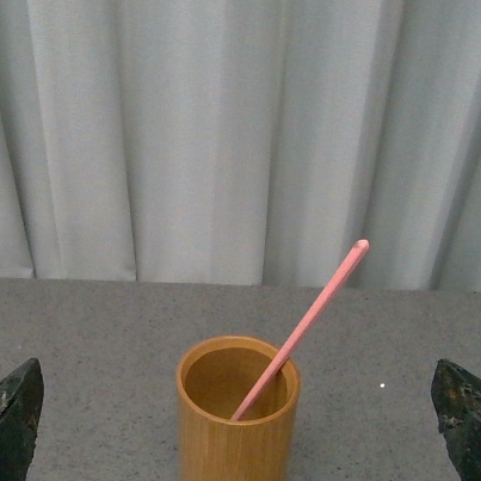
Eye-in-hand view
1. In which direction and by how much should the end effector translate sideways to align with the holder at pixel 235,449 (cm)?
2.0 to the right
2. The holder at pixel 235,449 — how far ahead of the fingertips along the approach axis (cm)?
11.7
